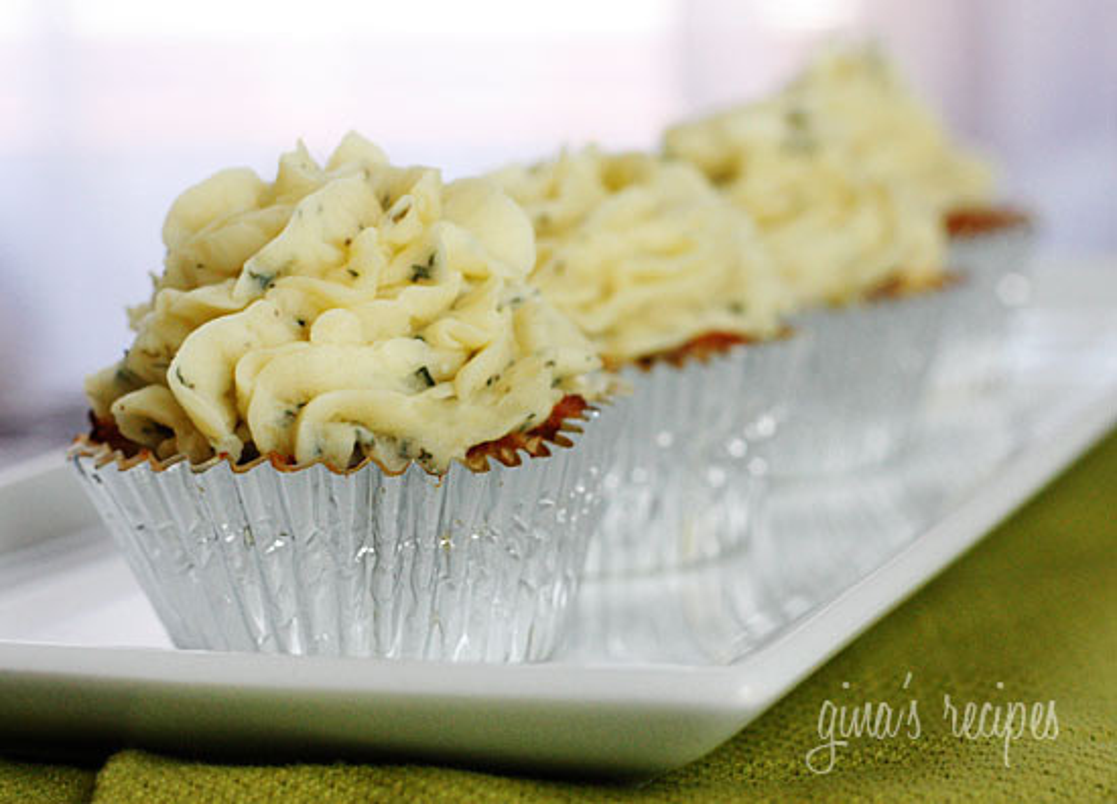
The pleated foil liner seen at (360, 553) is less than 100 millimetres from camera, true? Answer yes or no. no
Need depth of the piped potato swirl seen at (342, 321) from the camera. approximately 268 millimetres
Report the depth value at the meatloaf cupcake seen at (352, 419). approximately 266 millimetres
Please report the distance between the lens and the surface at (358, 461). approximately 265 millimetres
How distant is the surface at (480, 506) from the pleated foil liner seen at (360, 553)? approximately 16 millimetres
From where this photo was taken, how far away is the surface at (143, 539)? approximately 276 millimetres
